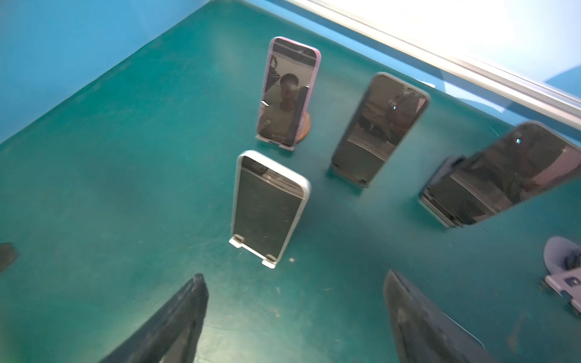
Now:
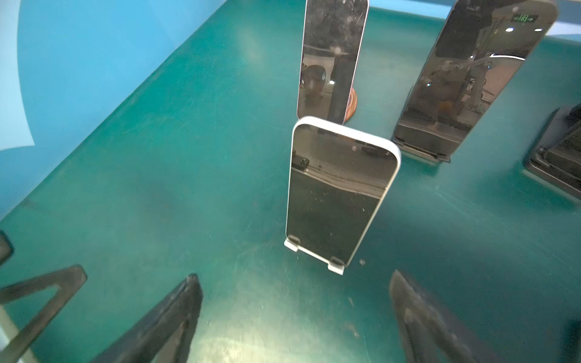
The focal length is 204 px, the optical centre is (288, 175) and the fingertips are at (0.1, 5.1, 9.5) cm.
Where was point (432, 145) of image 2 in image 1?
[357, 173]
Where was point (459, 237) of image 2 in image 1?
[365, 245]
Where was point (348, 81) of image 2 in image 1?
[299, 112]
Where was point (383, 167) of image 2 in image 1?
[298, 196]
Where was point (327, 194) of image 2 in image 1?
[264, 205]
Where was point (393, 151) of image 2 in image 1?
[303, 186]
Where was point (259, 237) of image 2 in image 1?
[209, 234]
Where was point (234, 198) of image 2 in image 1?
[190, 197]
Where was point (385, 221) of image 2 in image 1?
[314, 229]
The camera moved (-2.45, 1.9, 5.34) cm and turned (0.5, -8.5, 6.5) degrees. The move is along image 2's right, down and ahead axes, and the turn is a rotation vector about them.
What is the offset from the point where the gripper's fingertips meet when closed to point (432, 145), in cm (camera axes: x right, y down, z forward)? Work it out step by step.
In image 1: (357, 173)
Lens distortion: small
Without the rotation = (357, 173) rotated by (-0.5, 8.5, -6.5) degrees = (392, 165)
Parallax in x = 392 - 432 = -40 px
Pixels from centre = 392 - 288 = 104 px
Depth = (focal length * move right - pixels from centre * move ahead) / parallax = (204 * (-2.45) - 104 * 5.34) / (-40) = (-499.8 - 555.36) / (-40) = -1055.16 / (-40) = 26.4 cm
Right of the camera ~ 18.7 cm
Down from the camera ~ -3.7 cm
Offset = (right, down, depth) - fingertips = (18.7, -3.7, 26.4) - (0.1, 5.1, 9.5) = (18.6, -8.8, 16.9) cm
Would the fingertips close on that exact spot? no
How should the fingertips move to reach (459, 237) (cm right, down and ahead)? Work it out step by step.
In image 1: (365, 245)
Lens distortion: small
Without the rotation = (365, 245) rotated by (-0.5, 8.5, -6.5) degrees = (411, 241)
Parallax in x = 411 - 459 = -48 px
Pixels from centre = 411 - 288 = 123 px
Depth = (focal length * move right - pixels from centre * move ahead) / parallax = (204 * (-2.45) - 123 * 5.34) / (-48) = (-499.8 - 656.82) / (-48) = -1156.62 / (-48) = 24.1 cm
Right of the camera ~ 20.2 cm
Down from the camera ~ 6.9 cm
Offset = (right, down, depth) - fingertips = (20.2, 6.9, 24.1) - (0.1, 5.1, 9.5) = (20.1, 1.8, 14.6) cm
Would the fingertips close on that exact spot? no
